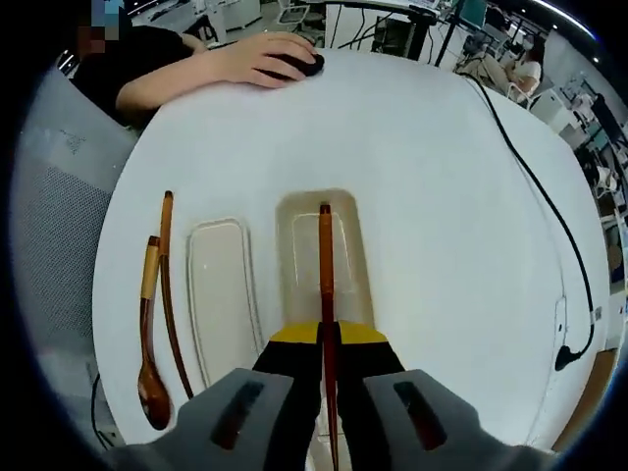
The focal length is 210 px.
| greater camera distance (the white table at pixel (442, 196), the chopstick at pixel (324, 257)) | The white table. |
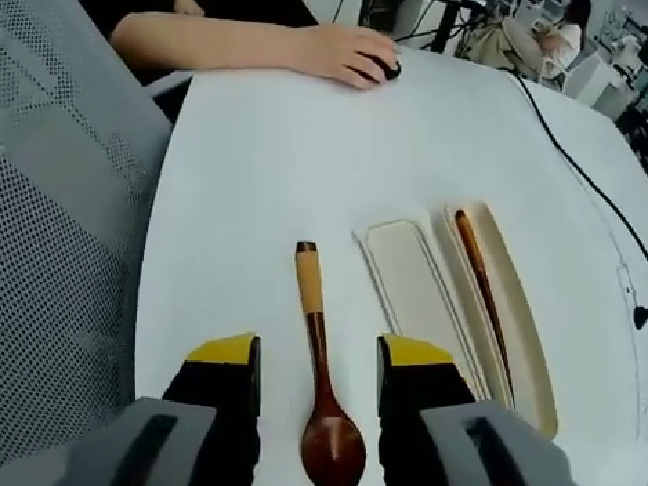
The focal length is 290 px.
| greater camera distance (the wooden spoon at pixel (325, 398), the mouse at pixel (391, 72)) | The mouse. |
